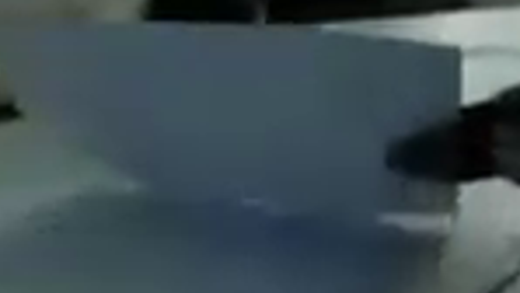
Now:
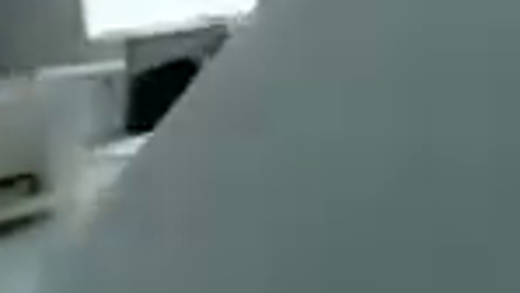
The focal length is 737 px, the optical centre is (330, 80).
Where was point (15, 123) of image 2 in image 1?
[56, 7]
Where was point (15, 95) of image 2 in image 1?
out of view
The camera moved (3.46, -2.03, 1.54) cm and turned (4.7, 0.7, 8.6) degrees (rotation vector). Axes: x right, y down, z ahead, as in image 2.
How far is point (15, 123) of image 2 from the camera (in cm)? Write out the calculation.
In image 1: (56, 7)
Lens distortion: too large to triangulate
Depth by eye ≈ 86.8 cm
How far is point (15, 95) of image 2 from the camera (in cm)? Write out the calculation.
In image 1: out of view, so can't triangulate
Depth by eye ≈ 85.3 cm
